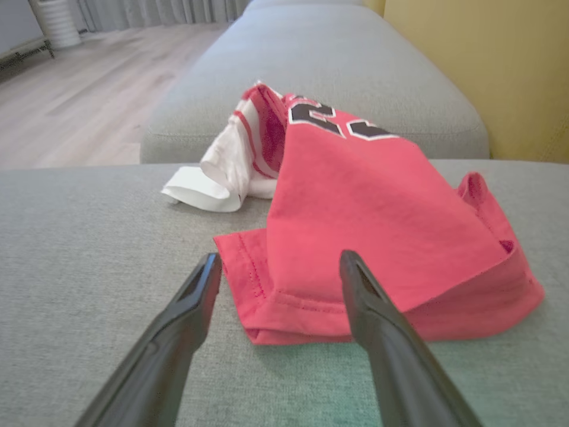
> Please tell me the depth of the point at column 344, row 333 as seen from the camera. Round it. Use a full sentence.
The point at column 344, row 333 is at a depth of 13 cm.
> How far away does the point at column 207, row 228 sit from the point where this was shot? Round it. Use a full sentence.
From the viewpoint of this photo, the point at column 207, row 228 is 21 cm away.
> What is the Euclidean distance between the point at column 344, row 333 and the point at column 159, row 167? Round it. Use a full sentence.
In the real scene, the point at column 344, row 333 and the point at column 159, row 167 are separated by 25 cm, point to point.
> How far away does the point at column 251, row 320 sit from the point where this was shot? Round it. Use a full sentence.
Looking through the camera, the point at column 251, row 320 is about 14 cm away.
> Tell me which of the point at column 127, row 127 and the point at column 325, row 88 is more distant from the lens. Use a full sentence.
Of the point at column 127, row 127 and the point at column 325, row 88, the one with the larger depth is the point at column 127, row 127.
> The point at column 207, row 228 to the point at column 325, row 88, how far? Round it. Use a full sentence.
distance from the point at column 207, row 228 to the point at column 325, row 88 is roughly 36 cm
